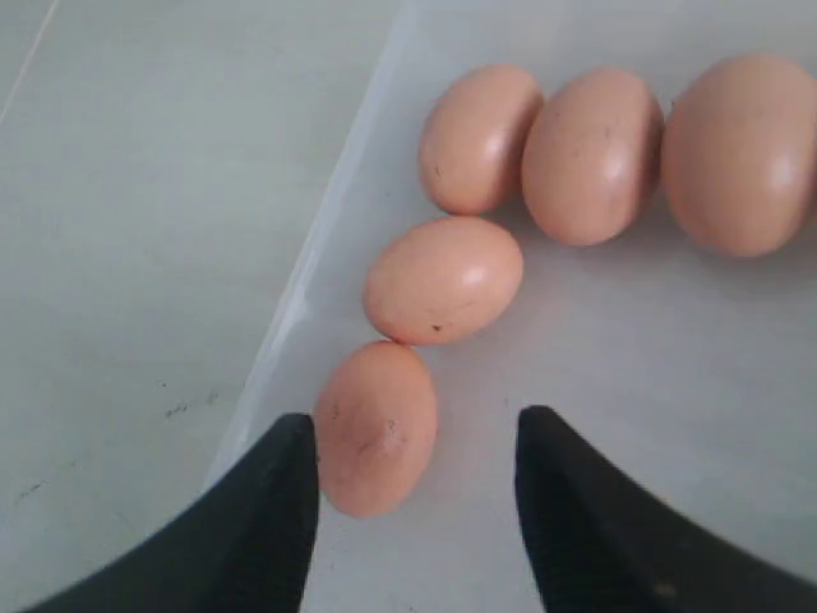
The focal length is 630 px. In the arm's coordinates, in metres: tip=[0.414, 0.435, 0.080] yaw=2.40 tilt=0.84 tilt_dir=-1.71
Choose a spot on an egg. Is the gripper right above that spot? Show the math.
Egg: at (472, 141)
Going straight down, the gripper lands at: (570, 469)
Error right in the picture ≈ -0.012 m
Error up in the picture ≈ 0.100 m
Picture right, in the arm's axes = (cos(yaw), sin(yaw)) = (cos(2.40), sin(2.40)) = (-0.737, 0.675)
Picture up, in the arm's axes = (-sin(yaw), cos(yaw)) = (-0.675, -0.737)
Move = error right × picture right + error up × picture up = -0.012 × (-0.737, 0.675) + 0.100 × (-0.675, -0.737) = (-0.059, -0.082) m
Target = tip + move = (0.414, 0.435) + (-0.059, -0.082) = (0.355, 0.353) m
Length of the move = √((-0.059)² + (-0.082)²) = 0.101 m
Lined up (within 0.02 m)? 0.101 ≥ 0.02, so no
